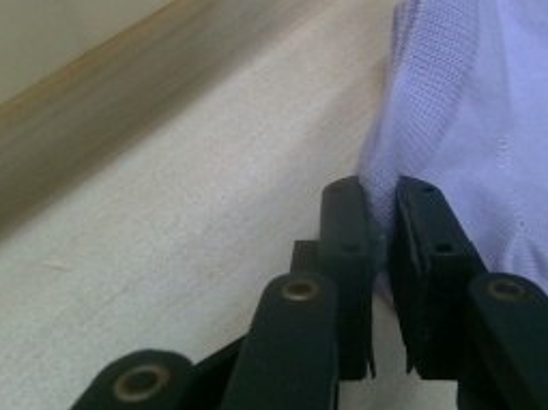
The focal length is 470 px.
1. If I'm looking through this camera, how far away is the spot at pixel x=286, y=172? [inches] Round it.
About 5 inches from the camera.
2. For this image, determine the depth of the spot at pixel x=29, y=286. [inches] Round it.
Looks like 4 inches.
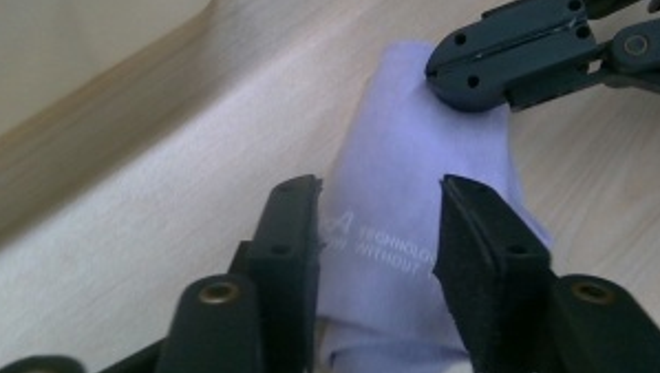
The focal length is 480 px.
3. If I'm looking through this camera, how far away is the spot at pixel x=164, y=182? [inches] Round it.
About 5 inches from the camera.
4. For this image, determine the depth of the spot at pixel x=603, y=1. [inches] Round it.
Looks like 5 inches.
